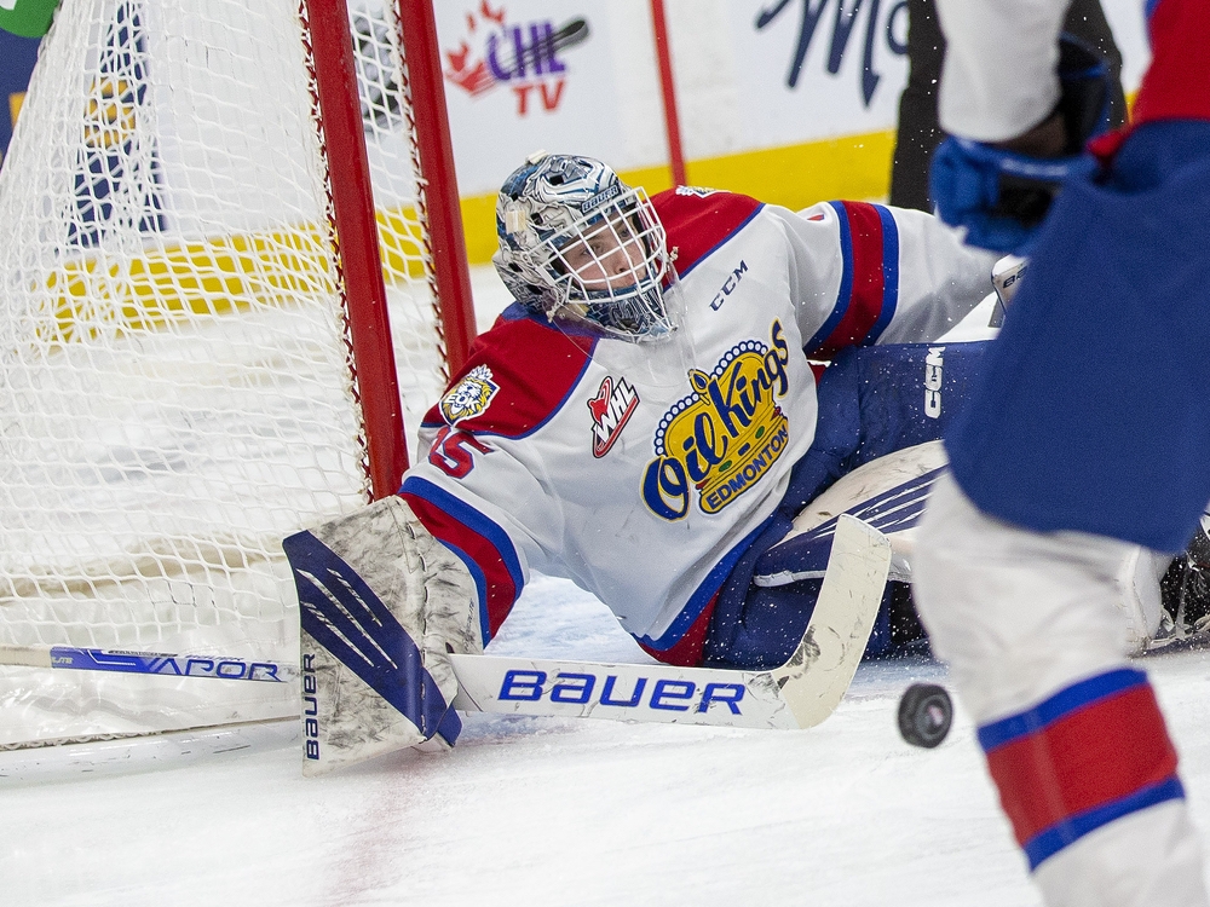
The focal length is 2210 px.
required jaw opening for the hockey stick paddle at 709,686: 8 cm
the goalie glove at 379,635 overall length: 35 cm
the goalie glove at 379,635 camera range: 305 cm
